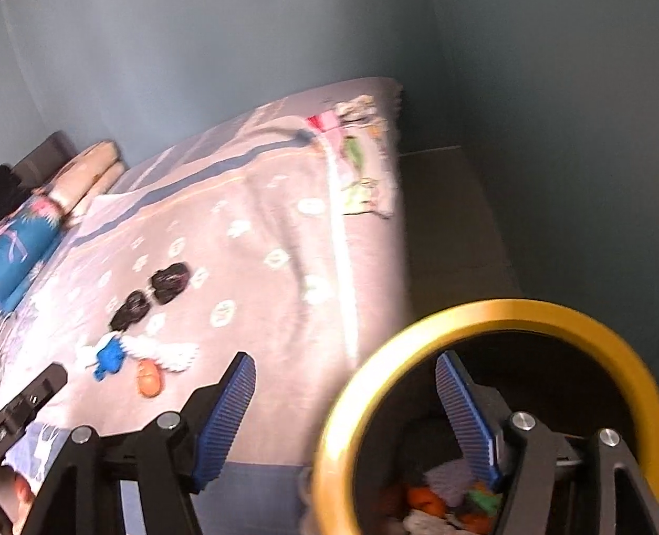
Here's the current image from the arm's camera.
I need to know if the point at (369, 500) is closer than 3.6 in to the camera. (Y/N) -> N.
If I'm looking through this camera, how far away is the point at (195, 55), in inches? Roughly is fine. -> Approximately 53 in.
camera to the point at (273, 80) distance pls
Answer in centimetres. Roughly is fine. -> Approximately 144 cm.
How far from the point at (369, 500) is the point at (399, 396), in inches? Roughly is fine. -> Approximately 4 in.
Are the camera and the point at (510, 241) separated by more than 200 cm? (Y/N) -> N.
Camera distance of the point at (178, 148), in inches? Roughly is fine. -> Approximately 62 in.
